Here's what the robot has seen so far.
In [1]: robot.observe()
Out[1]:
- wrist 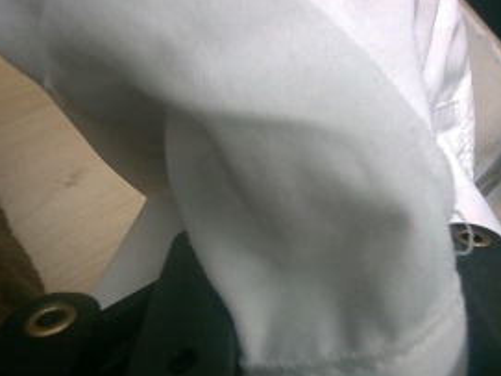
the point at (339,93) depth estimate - 6.0 centimetres
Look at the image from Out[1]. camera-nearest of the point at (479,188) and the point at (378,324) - The point at (378,324)
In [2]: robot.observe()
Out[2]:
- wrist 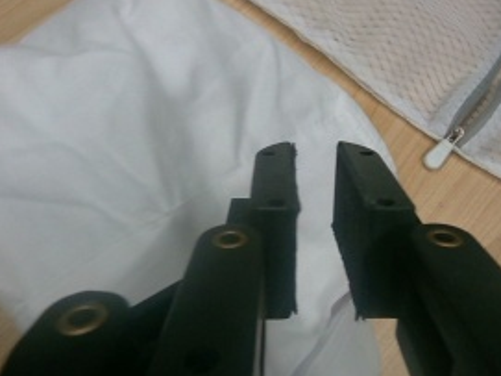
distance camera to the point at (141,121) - 21.8 centimetres
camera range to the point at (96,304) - 6.5 centimetres
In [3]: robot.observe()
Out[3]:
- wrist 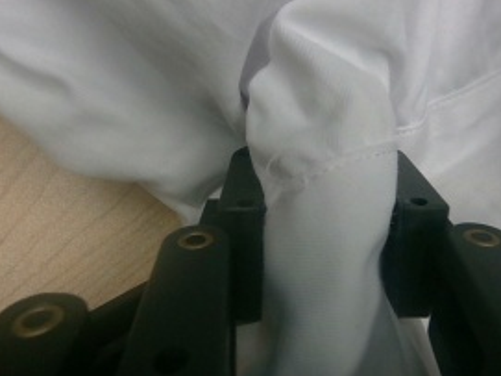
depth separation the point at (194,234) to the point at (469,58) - 3.5 centimetres
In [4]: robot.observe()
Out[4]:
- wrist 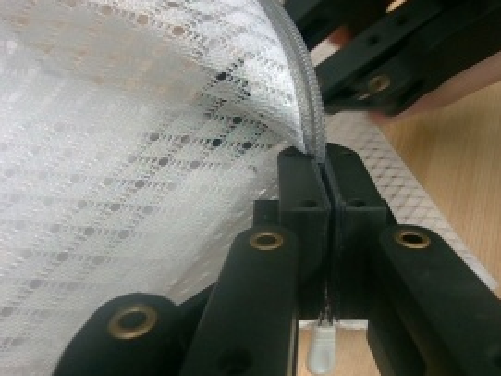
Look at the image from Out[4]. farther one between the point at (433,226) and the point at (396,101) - The point at (433,226)
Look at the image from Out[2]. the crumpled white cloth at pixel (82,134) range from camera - 21.3 centimetres
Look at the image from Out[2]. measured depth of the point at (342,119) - 23.4 centimetres
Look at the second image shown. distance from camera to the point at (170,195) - 21.6 centimetres
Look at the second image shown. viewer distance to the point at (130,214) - 21.0 centimetres
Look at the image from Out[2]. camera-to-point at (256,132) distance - 22.4 centimetres
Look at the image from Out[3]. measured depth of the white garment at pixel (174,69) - 10.4 centimetres
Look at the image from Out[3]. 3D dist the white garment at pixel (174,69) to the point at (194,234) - 4.8 centimetres
